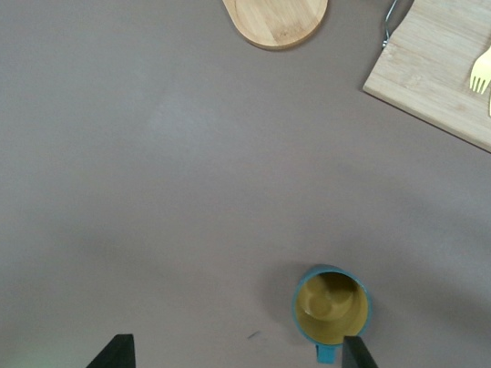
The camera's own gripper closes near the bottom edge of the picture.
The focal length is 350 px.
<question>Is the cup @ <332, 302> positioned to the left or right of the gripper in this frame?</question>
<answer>right</answer>
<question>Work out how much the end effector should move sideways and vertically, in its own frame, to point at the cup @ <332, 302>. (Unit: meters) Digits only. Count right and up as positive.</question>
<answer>0.104, -0.070</answer>
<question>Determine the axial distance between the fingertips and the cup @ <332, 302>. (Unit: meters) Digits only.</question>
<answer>0.295</answer>
